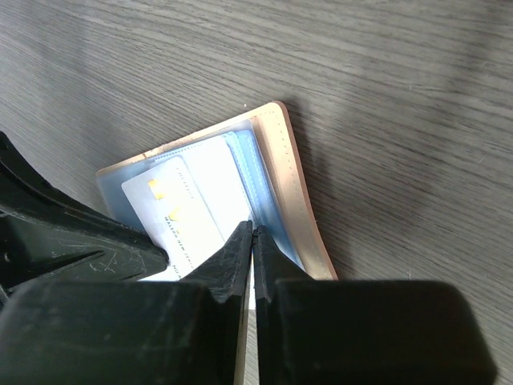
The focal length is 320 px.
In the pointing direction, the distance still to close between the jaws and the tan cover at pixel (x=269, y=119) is 2.4 cm.
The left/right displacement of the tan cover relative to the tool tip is 0.8 cm right.
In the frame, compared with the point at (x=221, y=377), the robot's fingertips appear higher.
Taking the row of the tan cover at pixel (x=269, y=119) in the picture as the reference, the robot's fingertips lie below it.
